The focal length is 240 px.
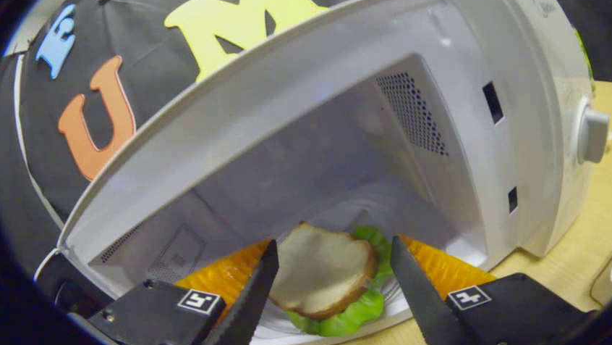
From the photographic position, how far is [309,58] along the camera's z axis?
6.6cm

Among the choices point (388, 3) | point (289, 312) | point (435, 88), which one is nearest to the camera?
point (388, 3)

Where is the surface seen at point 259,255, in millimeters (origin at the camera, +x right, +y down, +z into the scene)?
(-28, 56, 128)

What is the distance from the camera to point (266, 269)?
0.401 ft

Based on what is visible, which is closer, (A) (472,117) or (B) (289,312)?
(A) (472,117)

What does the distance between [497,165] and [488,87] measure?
51 mm

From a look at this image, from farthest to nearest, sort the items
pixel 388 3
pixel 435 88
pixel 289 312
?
1. pixel 289 312
2. pixel 435 88
3. pixel 388 3

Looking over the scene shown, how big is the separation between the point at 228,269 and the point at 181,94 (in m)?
0.095

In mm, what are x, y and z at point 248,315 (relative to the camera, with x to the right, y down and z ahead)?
(-26, 71, 82)

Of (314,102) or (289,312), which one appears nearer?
(314,102)

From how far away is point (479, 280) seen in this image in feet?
0.240

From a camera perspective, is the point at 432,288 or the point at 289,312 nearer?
the point at 432,288

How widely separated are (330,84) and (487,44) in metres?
0.078

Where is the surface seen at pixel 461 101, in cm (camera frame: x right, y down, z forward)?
(6.7, -3.3, 7.9)

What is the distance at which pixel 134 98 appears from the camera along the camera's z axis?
427 mm

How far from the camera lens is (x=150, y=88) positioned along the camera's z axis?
0.427 metres

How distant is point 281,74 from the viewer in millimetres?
67

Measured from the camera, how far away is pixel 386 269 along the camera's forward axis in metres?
0.194

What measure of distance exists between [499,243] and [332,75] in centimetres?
18.8

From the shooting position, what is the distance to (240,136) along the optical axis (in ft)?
0.242

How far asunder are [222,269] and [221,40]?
1.715 feet

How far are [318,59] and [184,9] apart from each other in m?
0.602

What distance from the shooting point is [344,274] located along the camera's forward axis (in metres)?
0.193
